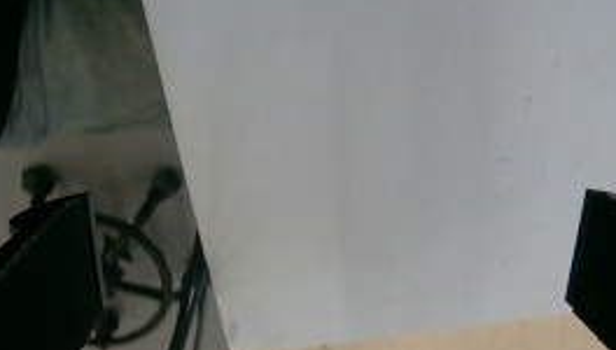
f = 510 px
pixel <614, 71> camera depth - 34.2 cm.
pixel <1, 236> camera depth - 107.4 cm.
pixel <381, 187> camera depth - 36.3 cm.
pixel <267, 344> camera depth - 41.0 cm.
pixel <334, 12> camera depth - 31.5 cm.
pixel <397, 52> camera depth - 32.7 cm.
